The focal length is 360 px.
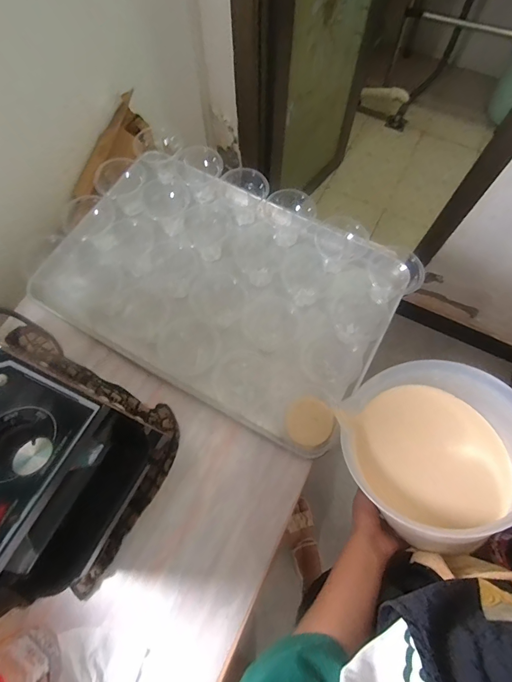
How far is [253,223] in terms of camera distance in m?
0.737

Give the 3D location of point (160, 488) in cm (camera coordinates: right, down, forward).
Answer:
(-14.9, 22.9, 56.7)

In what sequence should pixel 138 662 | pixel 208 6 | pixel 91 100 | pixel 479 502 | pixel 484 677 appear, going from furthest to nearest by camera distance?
pixel 208 6
pixel 91 100
pixel 138 662
pixel 479 502
pixel 484 677

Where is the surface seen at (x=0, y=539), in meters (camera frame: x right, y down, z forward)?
(-0.186, 0.144, 0.265)

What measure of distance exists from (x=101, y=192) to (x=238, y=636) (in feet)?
2.466

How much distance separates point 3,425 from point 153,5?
0.940 meters

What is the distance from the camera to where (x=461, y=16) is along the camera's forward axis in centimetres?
170.1

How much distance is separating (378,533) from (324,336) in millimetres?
309

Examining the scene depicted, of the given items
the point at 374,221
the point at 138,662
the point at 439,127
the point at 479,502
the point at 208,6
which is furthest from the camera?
the point at 439,127

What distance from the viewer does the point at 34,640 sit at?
0.468 meters

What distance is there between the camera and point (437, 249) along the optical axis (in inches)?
46.48

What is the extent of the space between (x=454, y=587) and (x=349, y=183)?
1.883 metres

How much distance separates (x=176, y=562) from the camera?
53.2 centimetres

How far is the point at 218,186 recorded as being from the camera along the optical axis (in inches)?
29.48

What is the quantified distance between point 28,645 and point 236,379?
429 mm

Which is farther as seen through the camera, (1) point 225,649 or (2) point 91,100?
(2) point 91,100

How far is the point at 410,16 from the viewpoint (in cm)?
177.8

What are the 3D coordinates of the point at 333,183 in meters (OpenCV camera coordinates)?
(0.394, -0.800, 1.855)

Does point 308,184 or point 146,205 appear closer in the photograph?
point 146,205

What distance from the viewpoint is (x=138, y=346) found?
639 mm

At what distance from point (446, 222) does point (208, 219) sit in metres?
0.778

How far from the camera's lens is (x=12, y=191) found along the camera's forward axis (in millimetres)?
669

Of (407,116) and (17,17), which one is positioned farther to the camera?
(407,116)
